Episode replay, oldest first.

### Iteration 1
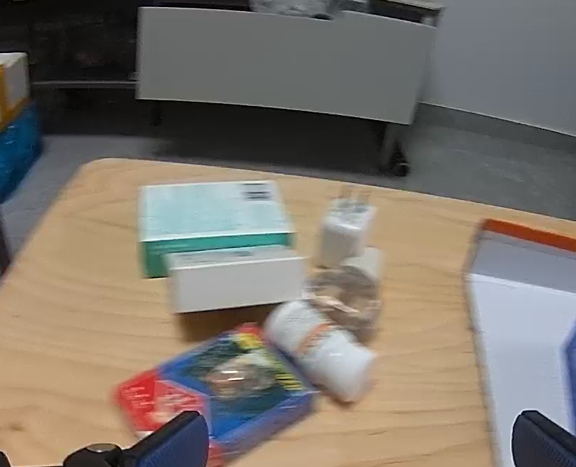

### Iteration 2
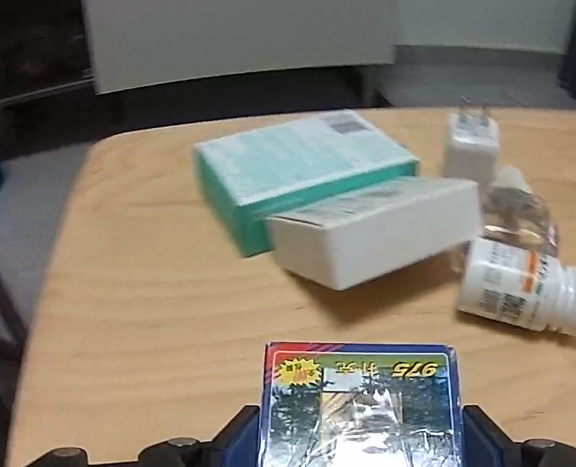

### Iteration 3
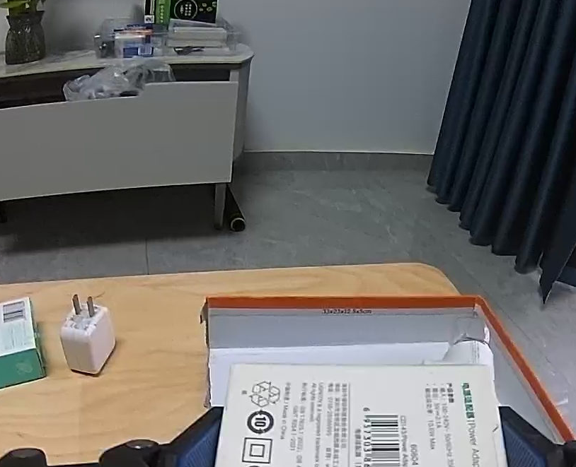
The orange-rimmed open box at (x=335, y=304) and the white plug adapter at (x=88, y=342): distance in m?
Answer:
0.192
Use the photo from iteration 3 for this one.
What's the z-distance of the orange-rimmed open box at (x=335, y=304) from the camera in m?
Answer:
0.409
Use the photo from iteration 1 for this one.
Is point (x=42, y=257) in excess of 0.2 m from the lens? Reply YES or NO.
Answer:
YES
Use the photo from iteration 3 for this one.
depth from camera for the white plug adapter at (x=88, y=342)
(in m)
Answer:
0.358
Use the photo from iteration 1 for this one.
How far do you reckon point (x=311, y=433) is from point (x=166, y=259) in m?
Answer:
0.146
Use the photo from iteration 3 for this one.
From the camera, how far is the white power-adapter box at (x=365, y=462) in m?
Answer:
0.116
